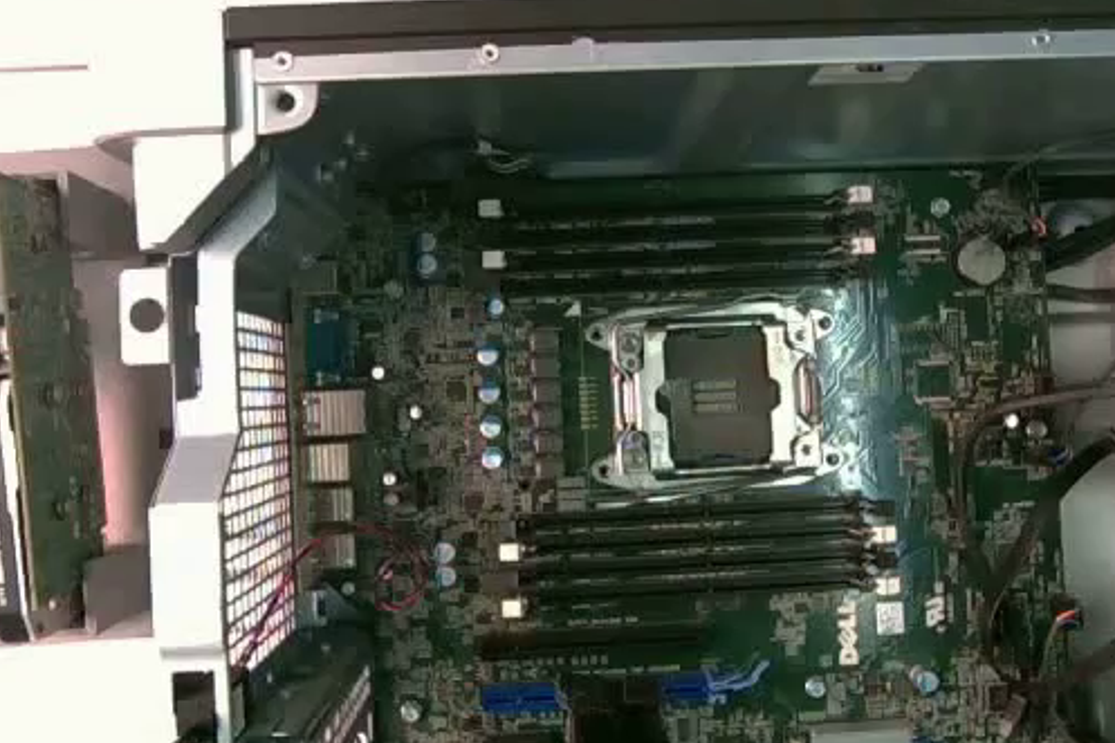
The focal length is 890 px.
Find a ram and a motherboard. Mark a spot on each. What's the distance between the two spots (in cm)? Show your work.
Ram: pixel (52, 409), depth ~ 31.6 cm
Motherboard: pixel (932, 384), depth ~ 36.4 cm
Difference across the image ~ 33.6 cm
Depth difference = 36.4 - 31.6 = 4.8 cm
Total distance = sqrt(difference across the image**2 + depth difference**2) = sqrt(33.6**2 + 4.8**2) = 33.9 cm
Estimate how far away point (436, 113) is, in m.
0.256
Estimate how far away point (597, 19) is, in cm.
21.4
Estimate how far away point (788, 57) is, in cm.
21.7
